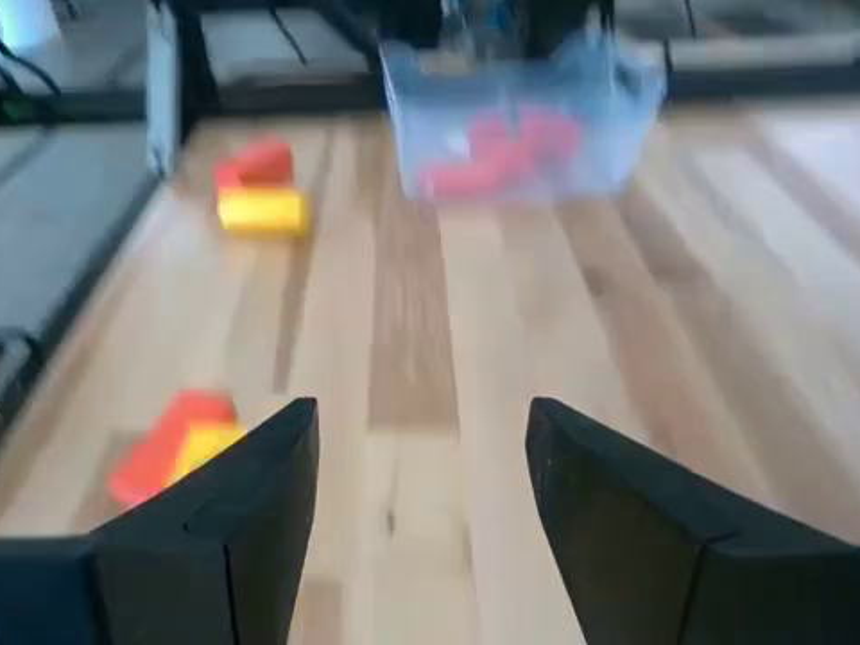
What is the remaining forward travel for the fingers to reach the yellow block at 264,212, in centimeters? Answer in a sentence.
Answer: The remaining forward travel before the fingers are even with the yellow block at 264,212 is 31.9 centimeters.
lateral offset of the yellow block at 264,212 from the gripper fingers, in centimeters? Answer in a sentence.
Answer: The TCP must translate sideways to align with the yellow block at 264,212, by 8.5 centimeters left.
